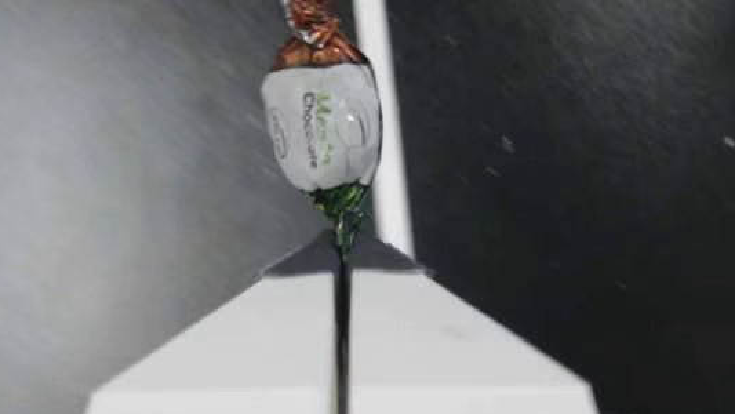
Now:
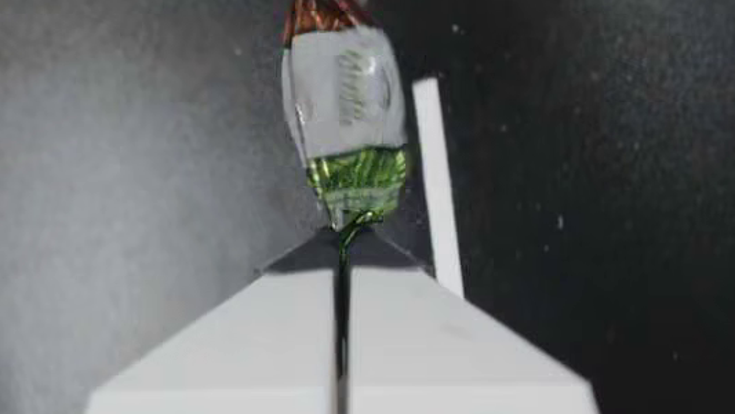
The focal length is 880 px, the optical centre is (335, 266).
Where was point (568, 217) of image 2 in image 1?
[516, 136]
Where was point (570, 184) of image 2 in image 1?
[518, 101]
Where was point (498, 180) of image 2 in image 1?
[444, 95]
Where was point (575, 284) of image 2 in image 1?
[521, 207]
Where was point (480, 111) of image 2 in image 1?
[427, 21]
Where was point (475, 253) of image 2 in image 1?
[417, 172]
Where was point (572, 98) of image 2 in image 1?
[524, 10]
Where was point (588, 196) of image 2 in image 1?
[537, 115]
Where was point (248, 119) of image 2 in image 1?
[178, 24]
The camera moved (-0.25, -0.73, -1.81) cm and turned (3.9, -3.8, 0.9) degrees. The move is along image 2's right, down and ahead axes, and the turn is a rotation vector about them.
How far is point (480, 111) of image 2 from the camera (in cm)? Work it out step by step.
Match in image 1: (427, 21)
Lens distortion: small
Corrected for the turn = (427, 21) rotated by (-3.9, 3.8, -0.9) degrees = (481, 81)
Parallax in y = 81 - 111 = -30 px
Pixels from centre = 81 - 266 = -185 px
Depth = (focal length * move down - pixels from centre * move ahead) / parallax = (880 * (-0.73) - (-185) * (-1.81)) / (-30) = (-642.4 - 334.85) / (-30) = -977.25 / (-30) = 32.6 cm
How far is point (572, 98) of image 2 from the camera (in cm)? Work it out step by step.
Match in image 1: (524, 10)
Lens distortion: small
Corrected for the turn = (524, 10) rotated by (-3.9, 3.8, -0.9) degrees = (579, 67)
Parallax in y = 67 - 98 = -31 px
Pixels from centre = 67 - 266 = -199 px
Depth = (focal length * move down - pixels from centre * move ahead) / parallax = (880 * (-0.73) - (-199) * (-1.81)) / (-31) = (-642.4 - 360.19) / (-31) = -1002.59 / (-31) = 32.3 cm
